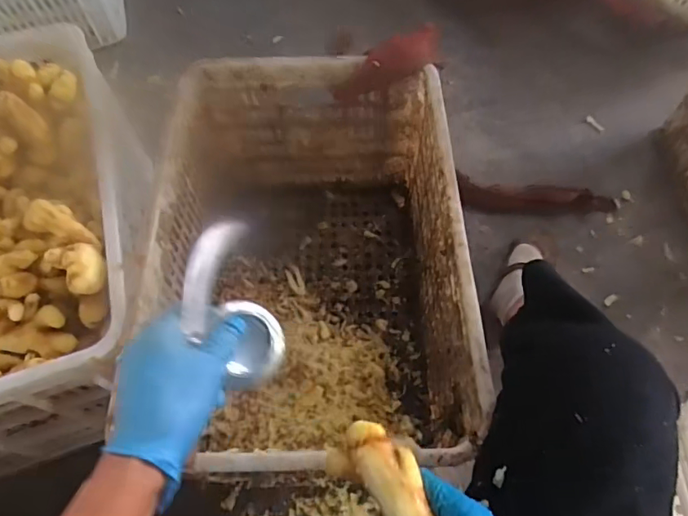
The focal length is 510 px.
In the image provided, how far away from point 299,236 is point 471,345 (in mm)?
441

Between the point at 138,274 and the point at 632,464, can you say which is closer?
the point at 632,464

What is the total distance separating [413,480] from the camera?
0.318 meters

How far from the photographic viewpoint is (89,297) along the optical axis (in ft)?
1.904

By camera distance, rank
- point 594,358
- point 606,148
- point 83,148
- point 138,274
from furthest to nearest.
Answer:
point 606,148
point 83,148
point 138,274
point 594,358

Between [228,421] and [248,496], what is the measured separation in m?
0.102

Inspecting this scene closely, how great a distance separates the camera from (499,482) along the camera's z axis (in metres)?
0.359

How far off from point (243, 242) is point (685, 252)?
752 millimetres

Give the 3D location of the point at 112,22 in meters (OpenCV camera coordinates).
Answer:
(-0.491, -0.501, 1.103)

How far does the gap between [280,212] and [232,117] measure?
18.2cm

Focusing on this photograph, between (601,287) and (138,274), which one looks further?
(601,287)

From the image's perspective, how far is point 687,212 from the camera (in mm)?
862

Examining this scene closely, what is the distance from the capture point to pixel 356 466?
33.6 centimetres

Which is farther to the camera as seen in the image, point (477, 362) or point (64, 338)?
point (64, 338)

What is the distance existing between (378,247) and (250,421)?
13.40 inches

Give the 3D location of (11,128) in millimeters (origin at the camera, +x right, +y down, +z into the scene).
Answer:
(-420, -164, 664)

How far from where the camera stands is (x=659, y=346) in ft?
2.546

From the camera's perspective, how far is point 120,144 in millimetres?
682

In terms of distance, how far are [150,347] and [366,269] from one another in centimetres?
53.2

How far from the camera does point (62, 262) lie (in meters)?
0.554

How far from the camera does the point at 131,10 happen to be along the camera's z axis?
115.4 cm

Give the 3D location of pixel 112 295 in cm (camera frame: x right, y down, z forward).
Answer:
(-24.1, 3.9, 54.1)

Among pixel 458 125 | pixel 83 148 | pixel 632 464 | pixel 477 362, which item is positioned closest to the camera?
pixel 632 464
